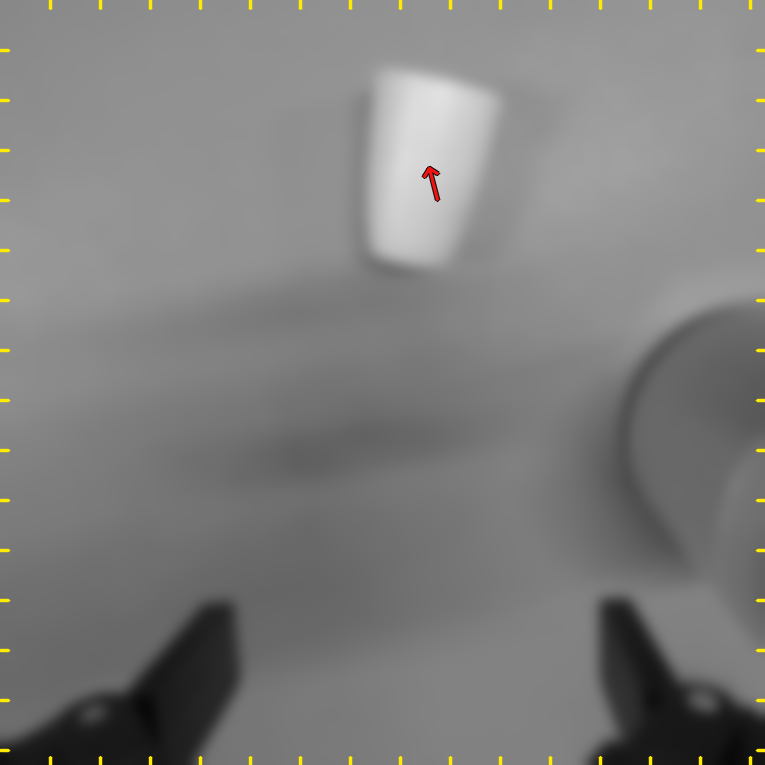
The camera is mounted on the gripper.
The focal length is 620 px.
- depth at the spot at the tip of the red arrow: 13.8 in.
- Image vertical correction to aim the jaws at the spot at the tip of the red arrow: Up.
